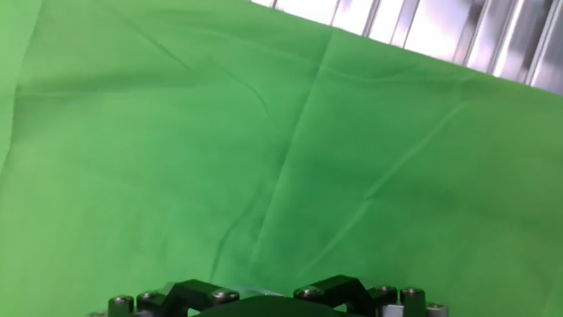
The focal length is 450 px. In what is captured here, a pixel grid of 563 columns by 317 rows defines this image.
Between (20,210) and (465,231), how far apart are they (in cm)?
28.9

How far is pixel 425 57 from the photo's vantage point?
0.277 m

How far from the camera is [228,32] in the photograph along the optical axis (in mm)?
285

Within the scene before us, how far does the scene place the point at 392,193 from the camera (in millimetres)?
282

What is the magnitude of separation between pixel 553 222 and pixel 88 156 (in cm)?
29.6

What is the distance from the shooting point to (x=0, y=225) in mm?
300

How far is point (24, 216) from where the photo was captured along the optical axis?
299 millimetres

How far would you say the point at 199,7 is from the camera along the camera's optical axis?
0.284 meters

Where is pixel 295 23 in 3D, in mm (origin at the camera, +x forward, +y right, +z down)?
(281, 9, -85)

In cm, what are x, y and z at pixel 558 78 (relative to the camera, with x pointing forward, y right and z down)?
(27.8, 17.0, -4.9)

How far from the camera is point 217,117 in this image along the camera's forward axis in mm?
289

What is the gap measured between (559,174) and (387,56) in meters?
0.125

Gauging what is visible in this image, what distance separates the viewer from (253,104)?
28.7 centimetres

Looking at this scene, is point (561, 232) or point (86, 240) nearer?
point (561, 232)

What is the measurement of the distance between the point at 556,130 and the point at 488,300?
0.111m

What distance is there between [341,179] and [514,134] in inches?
4.21

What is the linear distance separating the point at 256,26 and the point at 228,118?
61mm

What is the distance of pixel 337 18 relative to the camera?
0.939 ft

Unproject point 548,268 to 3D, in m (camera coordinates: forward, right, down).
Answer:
(0.275, 0.162, 0.067)
